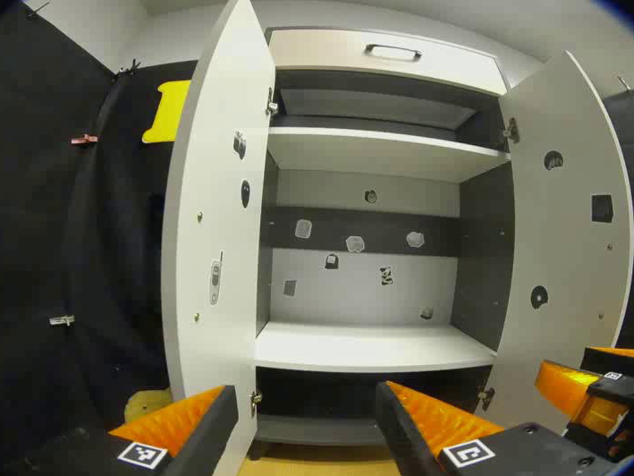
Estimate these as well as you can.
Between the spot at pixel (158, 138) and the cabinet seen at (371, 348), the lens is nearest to the cabinet seen at (371, 348).
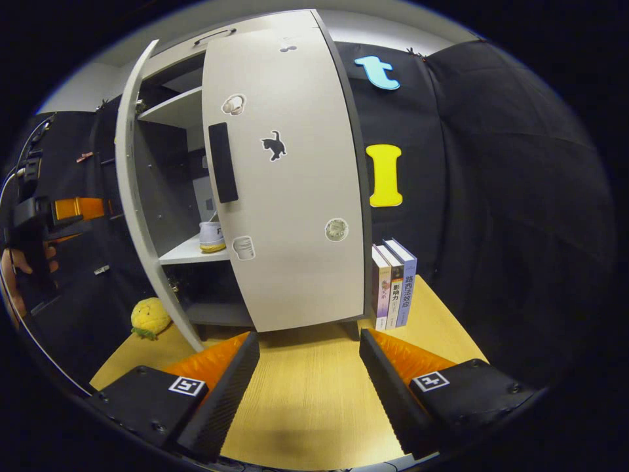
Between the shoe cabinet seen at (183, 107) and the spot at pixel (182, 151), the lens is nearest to the shoe cabinet seen at (183, 107).
